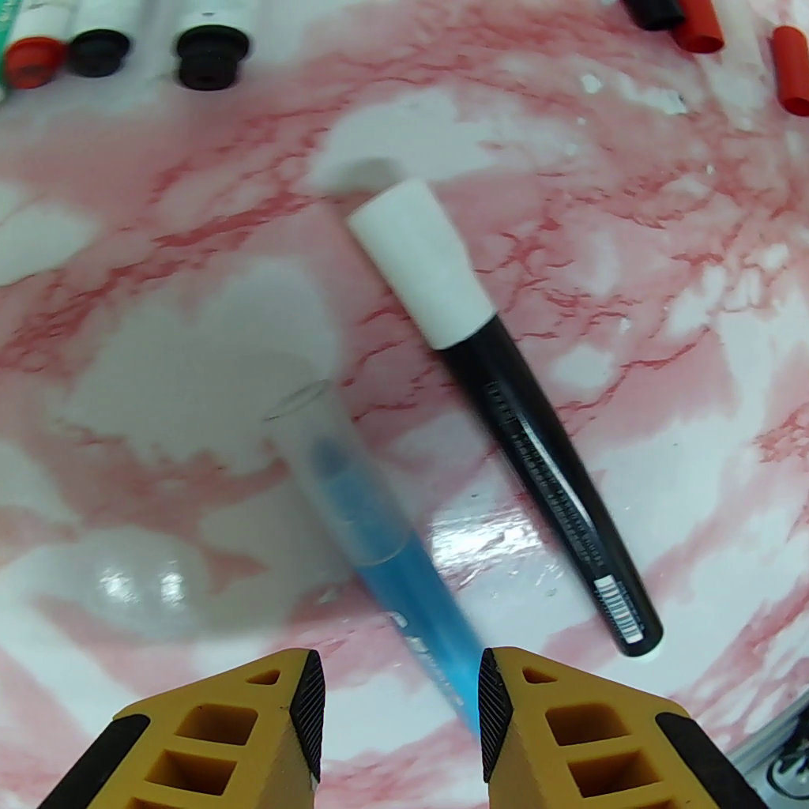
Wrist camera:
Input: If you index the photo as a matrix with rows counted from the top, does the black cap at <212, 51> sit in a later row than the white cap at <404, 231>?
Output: no
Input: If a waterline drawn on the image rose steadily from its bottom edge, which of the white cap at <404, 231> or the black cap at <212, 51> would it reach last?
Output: the black cap
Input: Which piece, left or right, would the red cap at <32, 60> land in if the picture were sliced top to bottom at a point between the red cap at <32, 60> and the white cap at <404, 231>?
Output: left
